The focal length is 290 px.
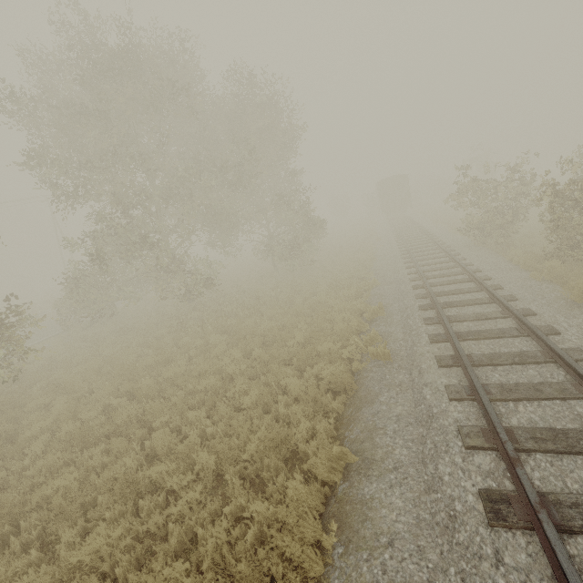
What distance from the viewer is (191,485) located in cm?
514

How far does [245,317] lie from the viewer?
13195mm

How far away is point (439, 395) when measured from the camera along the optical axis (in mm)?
5219

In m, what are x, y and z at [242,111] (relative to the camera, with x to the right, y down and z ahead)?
(-2.83, -10.43, 16.91)

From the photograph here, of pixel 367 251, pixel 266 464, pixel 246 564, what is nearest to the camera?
pixel 246 564

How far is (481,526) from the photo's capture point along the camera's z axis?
3180mm

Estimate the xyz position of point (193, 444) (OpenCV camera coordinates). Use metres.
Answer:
(-1.96, 3.07, 5.83)

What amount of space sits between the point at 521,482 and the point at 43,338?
79.2 ft

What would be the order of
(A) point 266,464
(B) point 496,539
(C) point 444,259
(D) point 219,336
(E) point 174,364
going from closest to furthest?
(B) point 496,539
(A) point 266,464
(E) point 174,364
(D) point 219,336
(C) point 444,259

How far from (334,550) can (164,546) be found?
2.47 m

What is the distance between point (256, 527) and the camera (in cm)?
419

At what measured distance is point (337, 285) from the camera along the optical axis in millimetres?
14500

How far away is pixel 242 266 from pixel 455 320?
2284cm

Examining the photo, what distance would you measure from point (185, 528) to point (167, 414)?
3324 millimetres

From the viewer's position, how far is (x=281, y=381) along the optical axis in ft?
25.0

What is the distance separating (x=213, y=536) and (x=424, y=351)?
5.32 m

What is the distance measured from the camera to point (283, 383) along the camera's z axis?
7395mm

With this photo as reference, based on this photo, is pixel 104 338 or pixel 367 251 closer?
pixel 104 338

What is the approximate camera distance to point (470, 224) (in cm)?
1496

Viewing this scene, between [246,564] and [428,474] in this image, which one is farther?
[428,474]

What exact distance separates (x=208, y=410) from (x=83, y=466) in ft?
9.10

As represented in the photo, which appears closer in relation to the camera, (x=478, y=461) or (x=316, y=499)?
(x=478, y=461)

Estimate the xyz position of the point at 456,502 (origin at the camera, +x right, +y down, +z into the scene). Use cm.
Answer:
(198, 253, 349)
